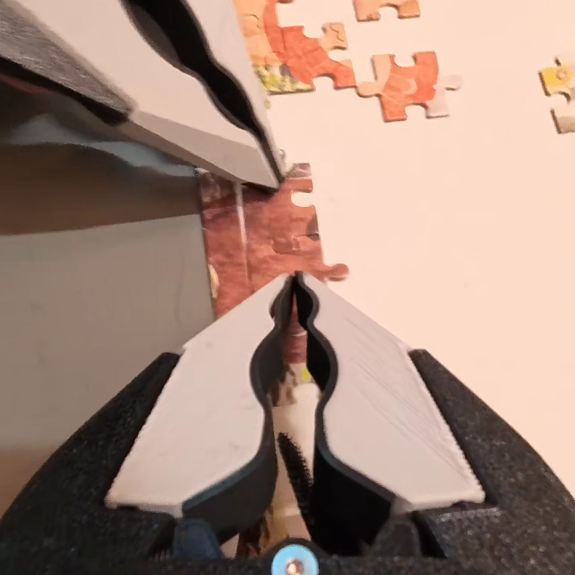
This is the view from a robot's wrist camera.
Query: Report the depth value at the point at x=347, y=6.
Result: Approx. 203 millimeters.
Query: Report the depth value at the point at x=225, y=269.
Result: Approx. 168 millimeters.
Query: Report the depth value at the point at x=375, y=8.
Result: Approx. 202 millimeters.
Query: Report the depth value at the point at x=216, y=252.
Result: Approx. 169 millimeters.
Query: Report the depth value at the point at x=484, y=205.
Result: Approx. 180 millimeters.
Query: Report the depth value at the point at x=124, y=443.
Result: Approx. 72 millimeters.
